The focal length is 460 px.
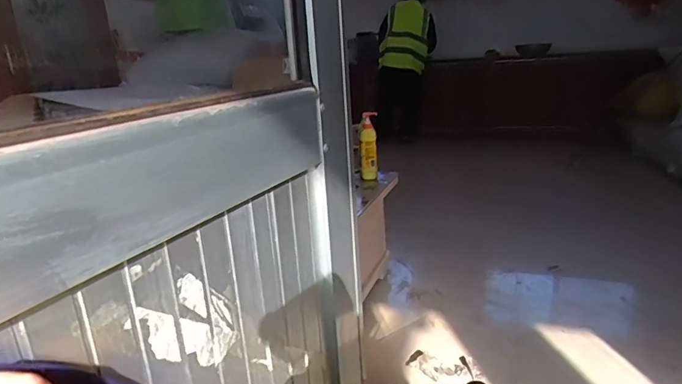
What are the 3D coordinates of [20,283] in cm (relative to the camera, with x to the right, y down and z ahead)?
(-15.0, 4.3, 21.6)

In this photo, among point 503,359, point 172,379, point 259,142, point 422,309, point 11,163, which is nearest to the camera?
point 11,163

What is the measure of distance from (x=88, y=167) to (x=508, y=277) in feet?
6.207

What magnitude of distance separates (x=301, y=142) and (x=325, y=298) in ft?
0.593

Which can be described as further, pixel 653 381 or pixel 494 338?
pixel 494 338

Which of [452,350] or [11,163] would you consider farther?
[452,350]

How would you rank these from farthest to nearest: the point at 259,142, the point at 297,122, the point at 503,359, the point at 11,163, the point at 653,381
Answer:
the point at 503,359 → the point at 653,381 → the point at 297,122 → the point at 259,142 → the point at 11,163

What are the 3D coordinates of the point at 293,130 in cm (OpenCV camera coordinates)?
(-4.4, -5.7, 42.4)

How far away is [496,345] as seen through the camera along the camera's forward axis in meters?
1.620

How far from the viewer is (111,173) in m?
0.251

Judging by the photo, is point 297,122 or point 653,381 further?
point 653,381

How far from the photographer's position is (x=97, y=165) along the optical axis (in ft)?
0.796

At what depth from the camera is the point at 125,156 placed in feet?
0.842

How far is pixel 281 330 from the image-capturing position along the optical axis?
0.440 meters

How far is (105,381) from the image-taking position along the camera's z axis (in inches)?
9.82

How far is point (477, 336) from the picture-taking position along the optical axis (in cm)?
166.5

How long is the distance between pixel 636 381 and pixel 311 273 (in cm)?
124.2

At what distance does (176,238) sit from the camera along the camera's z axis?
1.004ft

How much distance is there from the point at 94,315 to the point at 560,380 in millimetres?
1495

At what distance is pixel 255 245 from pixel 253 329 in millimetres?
74

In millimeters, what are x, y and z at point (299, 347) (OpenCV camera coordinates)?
(-42, 159, 472)

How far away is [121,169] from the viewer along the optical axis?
256mm

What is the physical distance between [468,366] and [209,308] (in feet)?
4.060
